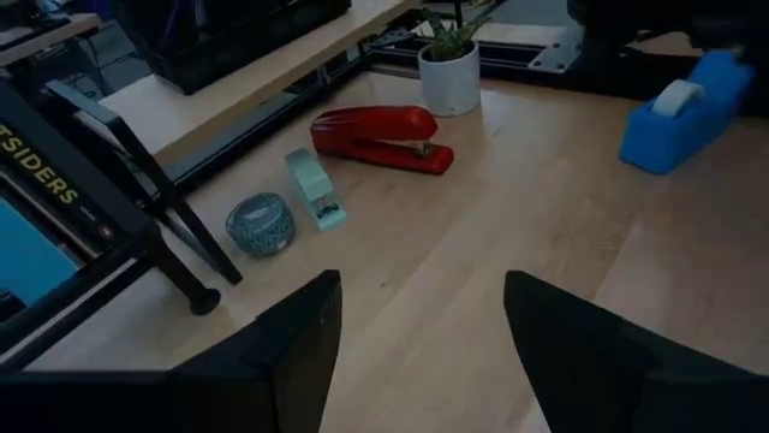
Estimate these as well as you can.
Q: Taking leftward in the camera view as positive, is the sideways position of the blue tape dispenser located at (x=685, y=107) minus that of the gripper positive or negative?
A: negative
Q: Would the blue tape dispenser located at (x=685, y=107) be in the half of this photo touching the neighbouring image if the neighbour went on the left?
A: no
